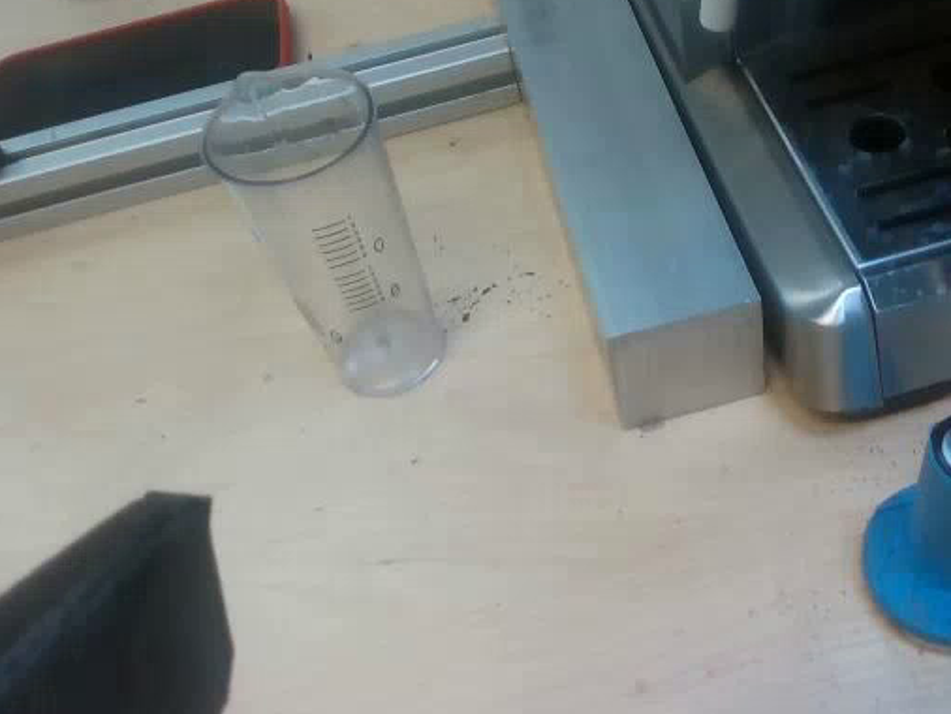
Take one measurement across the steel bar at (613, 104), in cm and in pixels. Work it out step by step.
Actual size ≈ 5.0 cm
Endpoints: (538, 127), (665, 89)
Size in the image = √((665 - 538)² + (127 - 89)²) = 133 px
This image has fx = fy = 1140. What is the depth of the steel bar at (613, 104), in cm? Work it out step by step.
Depth = focal length × actual size / size in the image = 1140 × 5.0 / 133 = 42.9 cm
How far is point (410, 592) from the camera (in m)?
0.364
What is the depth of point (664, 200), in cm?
38.9
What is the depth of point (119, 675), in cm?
9.9
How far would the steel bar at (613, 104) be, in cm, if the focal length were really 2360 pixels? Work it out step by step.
Depth = focal length × actual size / size in the image = 2360 × 5.0 / 133 = 88.7 cm
